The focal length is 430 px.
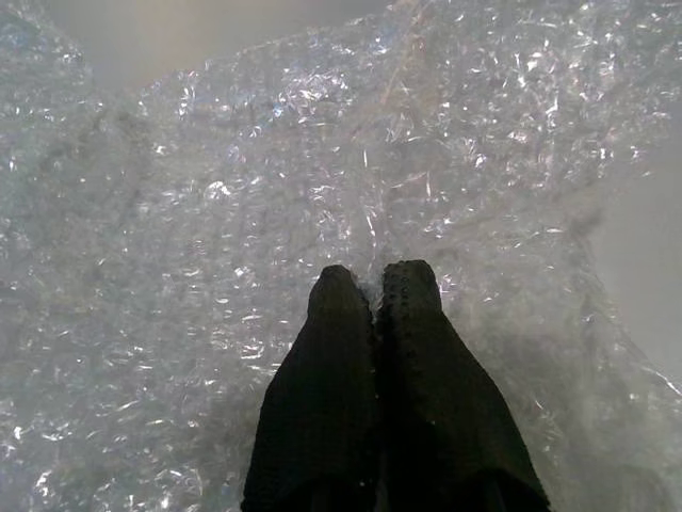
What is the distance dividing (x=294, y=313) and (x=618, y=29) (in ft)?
0.347

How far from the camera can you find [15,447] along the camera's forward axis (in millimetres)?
107

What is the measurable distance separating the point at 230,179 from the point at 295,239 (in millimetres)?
48

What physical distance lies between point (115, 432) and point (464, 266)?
93mm

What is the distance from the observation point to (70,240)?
13.7 cm

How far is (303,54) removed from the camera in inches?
5.00

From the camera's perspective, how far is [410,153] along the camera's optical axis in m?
0.110

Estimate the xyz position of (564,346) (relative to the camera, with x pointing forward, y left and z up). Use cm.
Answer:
(8.9, -4.6, -2.0)

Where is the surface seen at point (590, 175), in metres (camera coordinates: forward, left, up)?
(0.105, -0.060, 0.018)

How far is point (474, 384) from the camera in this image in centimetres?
6.2

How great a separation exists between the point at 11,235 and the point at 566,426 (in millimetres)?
166

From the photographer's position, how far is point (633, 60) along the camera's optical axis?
0.342 ft

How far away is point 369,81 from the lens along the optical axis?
0.119 m

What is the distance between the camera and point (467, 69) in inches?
4.41

